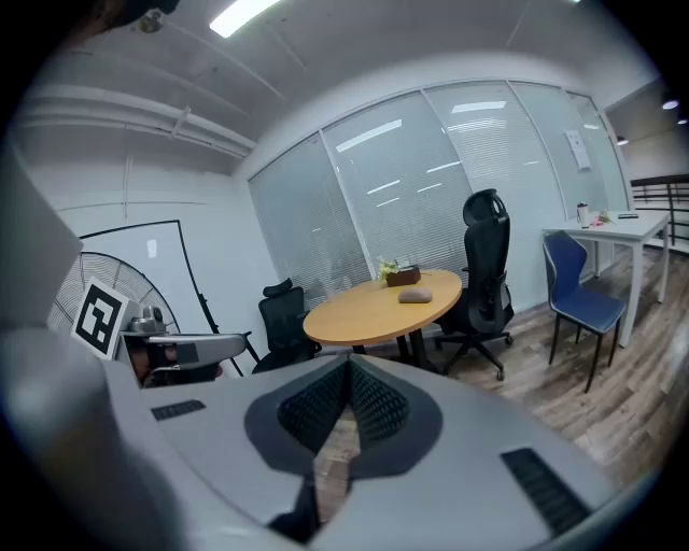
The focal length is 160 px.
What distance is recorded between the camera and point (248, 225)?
1827mm

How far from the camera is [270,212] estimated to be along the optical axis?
5.691 feet

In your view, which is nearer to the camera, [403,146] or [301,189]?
[403,146]

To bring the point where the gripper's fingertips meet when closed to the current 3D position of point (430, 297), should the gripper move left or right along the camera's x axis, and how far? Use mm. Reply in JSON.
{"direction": "right", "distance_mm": 363}

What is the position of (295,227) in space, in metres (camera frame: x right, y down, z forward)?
(-0.568, -0.520, 1.686)

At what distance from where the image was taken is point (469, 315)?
0.76 metres

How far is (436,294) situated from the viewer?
0.71m

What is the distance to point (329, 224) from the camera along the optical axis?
1573 millimetres

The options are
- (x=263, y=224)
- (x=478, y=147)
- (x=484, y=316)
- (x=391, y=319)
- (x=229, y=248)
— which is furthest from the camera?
(x=263, y=224)

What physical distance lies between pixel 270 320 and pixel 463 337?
1.77m

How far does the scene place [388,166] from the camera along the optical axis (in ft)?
4.19

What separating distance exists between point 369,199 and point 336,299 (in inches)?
37.13

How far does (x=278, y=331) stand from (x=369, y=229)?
1350 millimetres

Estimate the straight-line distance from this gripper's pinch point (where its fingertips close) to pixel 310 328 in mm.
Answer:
776

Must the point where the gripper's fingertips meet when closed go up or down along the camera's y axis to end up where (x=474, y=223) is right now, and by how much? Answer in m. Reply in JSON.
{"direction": "up", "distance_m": 0.298}

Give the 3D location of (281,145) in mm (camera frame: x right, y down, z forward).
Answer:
(-762, -1493, 1503)

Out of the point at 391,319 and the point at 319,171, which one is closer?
the point at 391,319

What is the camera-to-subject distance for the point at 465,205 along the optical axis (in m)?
0.68

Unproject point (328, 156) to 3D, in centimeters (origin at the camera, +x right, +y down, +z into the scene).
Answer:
(-18.6, -117.8, 139.6)

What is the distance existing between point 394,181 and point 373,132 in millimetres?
540

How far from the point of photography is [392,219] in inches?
54.48

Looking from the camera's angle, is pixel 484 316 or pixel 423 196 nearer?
pixel 484 316

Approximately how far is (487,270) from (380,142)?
4.537ft

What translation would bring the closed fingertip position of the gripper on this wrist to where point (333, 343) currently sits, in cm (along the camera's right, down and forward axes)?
(-5.1, 22.4, 51.7)

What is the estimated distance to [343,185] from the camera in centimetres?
143.5

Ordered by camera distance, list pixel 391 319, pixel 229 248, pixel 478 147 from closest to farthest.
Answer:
pixel 391 319, pixel 478 147, pixel 229 248

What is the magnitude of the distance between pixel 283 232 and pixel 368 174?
1.09m
